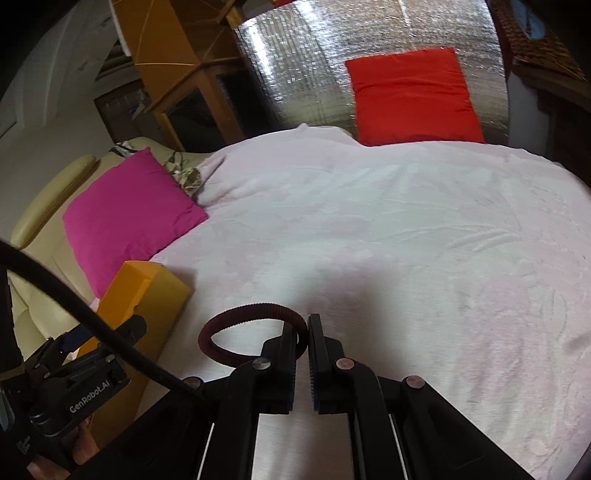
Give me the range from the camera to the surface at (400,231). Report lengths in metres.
0.253 metres from the camera.
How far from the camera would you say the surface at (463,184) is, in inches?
Estimated at 10.9 inches.
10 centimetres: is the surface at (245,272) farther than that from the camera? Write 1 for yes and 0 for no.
1
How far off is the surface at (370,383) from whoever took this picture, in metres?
Estimated at 0.067 metres.
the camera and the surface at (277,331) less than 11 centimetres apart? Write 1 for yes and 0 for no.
0
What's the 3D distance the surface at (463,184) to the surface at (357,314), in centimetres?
It's about 27.7 centimetres.
